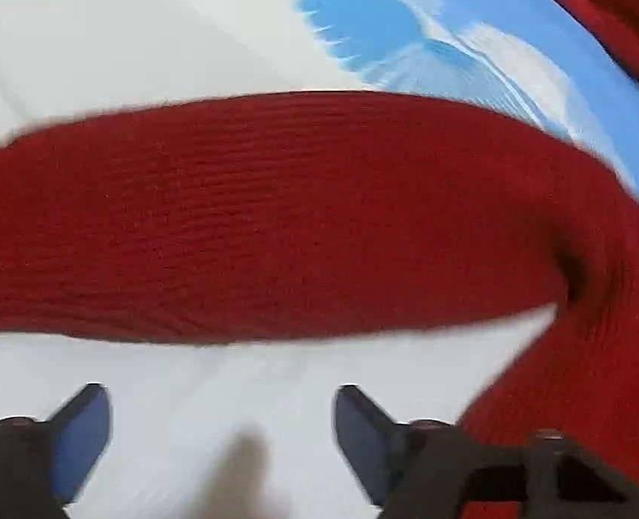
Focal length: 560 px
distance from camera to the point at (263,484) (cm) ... 21.1
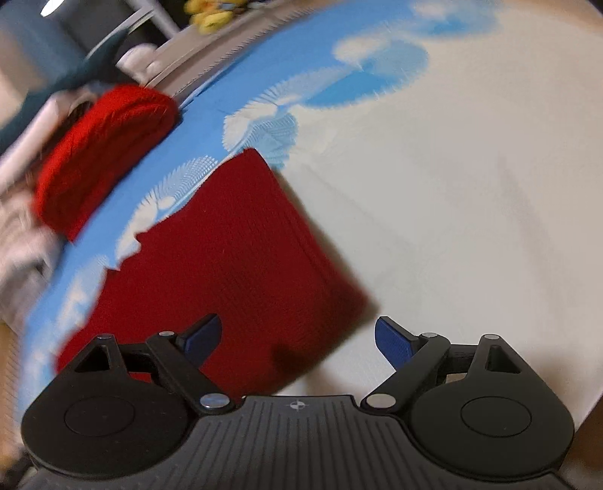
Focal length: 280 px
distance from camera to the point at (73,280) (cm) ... 58.0
